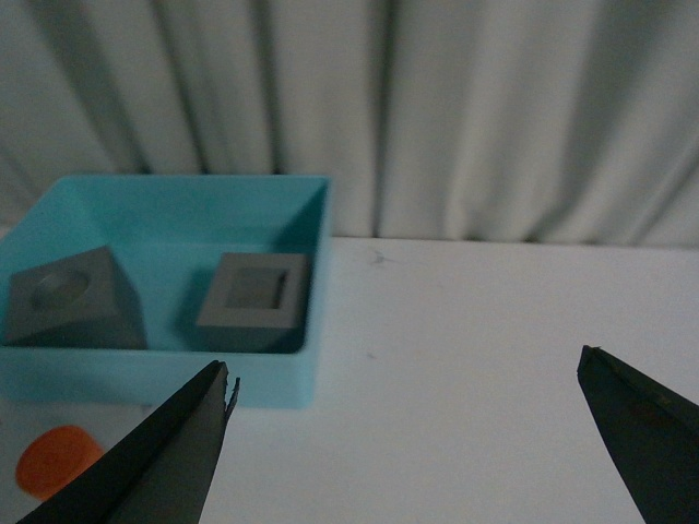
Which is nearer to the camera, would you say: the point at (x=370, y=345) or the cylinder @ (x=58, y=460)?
The cylinder @ (x=58, y=460).
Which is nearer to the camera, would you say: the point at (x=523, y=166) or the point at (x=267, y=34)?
The point at (x=267, y=34).
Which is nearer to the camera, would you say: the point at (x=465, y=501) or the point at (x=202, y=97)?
The point at (x=465, y=501).
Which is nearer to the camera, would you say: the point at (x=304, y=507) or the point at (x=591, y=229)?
The point at (x=304, y=507).
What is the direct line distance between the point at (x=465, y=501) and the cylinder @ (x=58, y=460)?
~30.2 cm.
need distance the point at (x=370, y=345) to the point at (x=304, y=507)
~16.4 cm.
